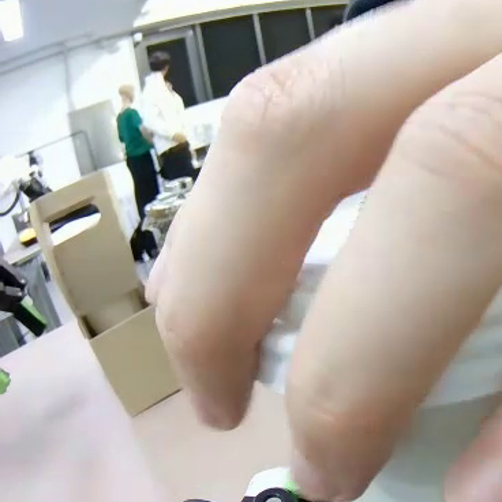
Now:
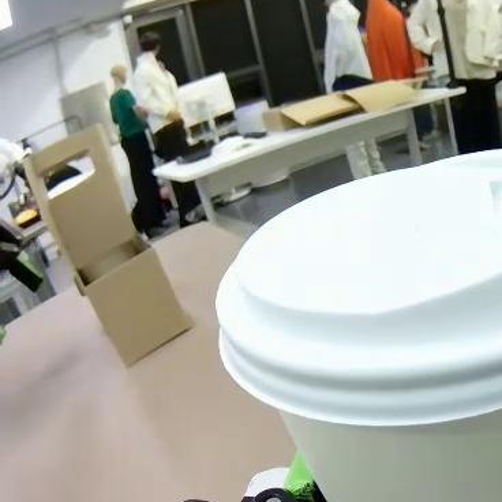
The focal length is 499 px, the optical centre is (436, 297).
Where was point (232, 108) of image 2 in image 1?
hidden
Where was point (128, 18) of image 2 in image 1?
[139, 36]
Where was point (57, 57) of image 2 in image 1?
[67, 71]
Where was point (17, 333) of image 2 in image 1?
[18, 366]
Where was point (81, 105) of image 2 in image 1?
[88, 121]
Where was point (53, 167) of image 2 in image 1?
[58, 213]
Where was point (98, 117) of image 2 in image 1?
[105, 136]
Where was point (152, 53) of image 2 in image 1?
[160, 74]
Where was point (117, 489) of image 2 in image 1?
out of view
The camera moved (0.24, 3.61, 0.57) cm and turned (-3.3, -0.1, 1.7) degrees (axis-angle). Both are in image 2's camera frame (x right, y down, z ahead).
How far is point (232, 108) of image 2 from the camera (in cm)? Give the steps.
In image 1: hidden, so can't triangulate
Depth: about 436.0 cm
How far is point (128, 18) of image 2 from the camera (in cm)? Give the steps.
In image 1: (139, 36)
Lens distortion: too large to triangulate
Depth: about 427.0 cm
